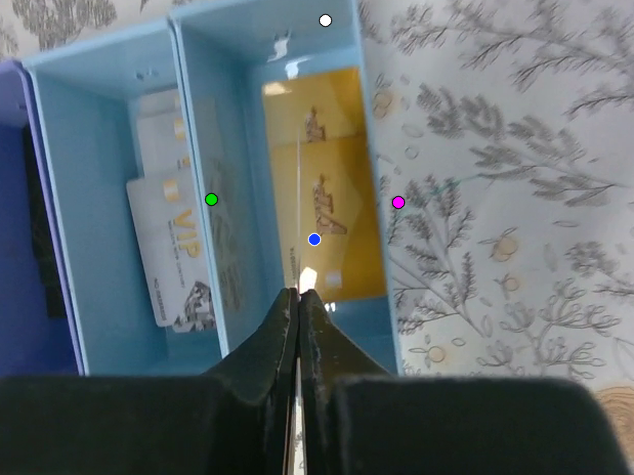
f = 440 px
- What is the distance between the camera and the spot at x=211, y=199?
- 19 centimetres
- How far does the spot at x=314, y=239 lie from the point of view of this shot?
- 24 centimetres
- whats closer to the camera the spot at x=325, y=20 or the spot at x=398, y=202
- The spot at x=325, y=20
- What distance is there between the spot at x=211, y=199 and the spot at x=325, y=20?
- 10 centimetres
